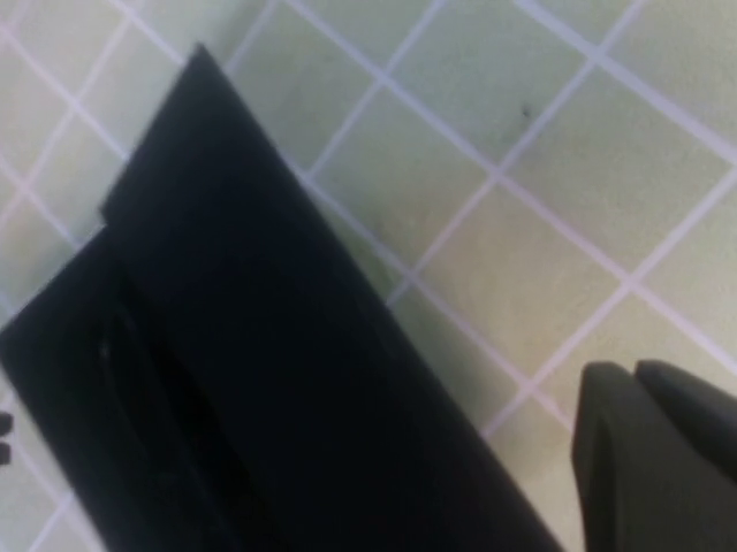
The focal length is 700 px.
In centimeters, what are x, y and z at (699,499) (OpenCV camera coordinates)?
(3.6, 2.3, 7.7)

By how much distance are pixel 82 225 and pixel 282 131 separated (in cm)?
9.2

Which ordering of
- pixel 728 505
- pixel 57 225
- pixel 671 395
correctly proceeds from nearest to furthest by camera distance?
pixel 728 505 < pixel 671 395 < pixel 57 225

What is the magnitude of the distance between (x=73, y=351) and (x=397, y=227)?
112mm

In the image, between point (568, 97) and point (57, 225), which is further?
point (57, 225)

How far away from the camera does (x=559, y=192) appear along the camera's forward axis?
20.9 centimetres

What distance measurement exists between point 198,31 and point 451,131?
0.352 feet

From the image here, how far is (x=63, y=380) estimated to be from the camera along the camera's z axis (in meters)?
0.225

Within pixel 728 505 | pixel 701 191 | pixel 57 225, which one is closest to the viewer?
pixel 728 505

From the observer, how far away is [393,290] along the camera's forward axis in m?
0.228

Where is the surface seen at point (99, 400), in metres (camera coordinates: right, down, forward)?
(-0.085, 0.035, 0.223)

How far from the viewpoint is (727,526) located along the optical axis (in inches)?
2.82

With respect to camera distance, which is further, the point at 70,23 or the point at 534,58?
the point at 70,23

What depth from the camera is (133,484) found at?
220 millimetres

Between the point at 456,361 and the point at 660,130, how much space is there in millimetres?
89

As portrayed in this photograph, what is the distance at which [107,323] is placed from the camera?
8.82 inches

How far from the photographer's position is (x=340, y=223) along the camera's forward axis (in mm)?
235

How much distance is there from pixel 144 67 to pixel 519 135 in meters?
0.146

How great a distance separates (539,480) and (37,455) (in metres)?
0.191

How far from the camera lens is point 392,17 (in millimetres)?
230

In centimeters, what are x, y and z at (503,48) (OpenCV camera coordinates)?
(4.2, -7.5, 21.6)

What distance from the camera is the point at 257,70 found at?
24.9cm

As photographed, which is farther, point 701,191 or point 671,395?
point 701,191
